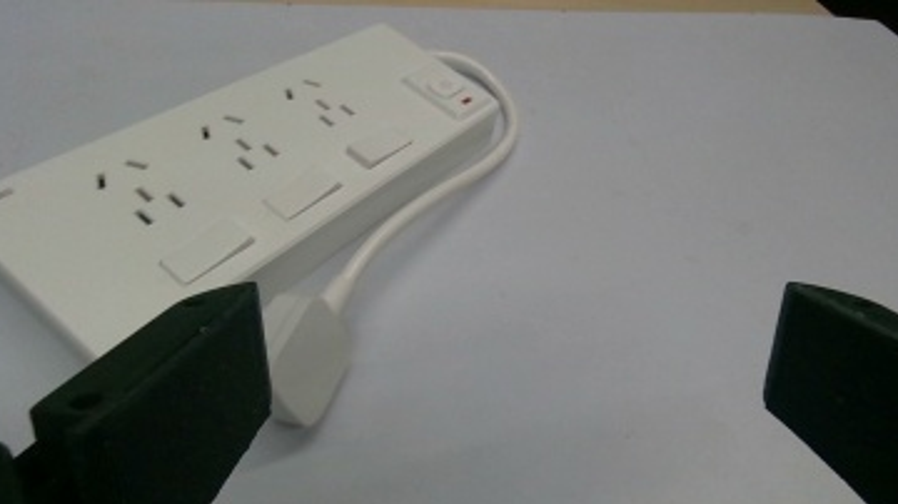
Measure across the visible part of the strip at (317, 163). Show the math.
Actual size ≈ 20.9 cm
Endpoints: (18, 287), (488, 93)
Apparent size = sqrt((488 - 18)^2 + (287 - 93)^2) = 508 px
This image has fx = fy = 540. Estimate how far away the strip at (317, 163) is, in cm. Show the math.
Depth = focal length * actual size / apparent size = 540 * 20.9 / 508 = 22.2 cm
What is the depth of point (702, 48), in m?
0.420
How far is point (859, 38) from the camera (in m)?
0.519
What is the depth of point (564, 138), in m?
0.314
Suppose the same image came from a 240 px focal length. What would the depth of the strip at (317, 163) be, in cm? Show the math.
Depth = focal length * actual size / apparent size = 240 * 20.9 / 508 = 9.9 cm
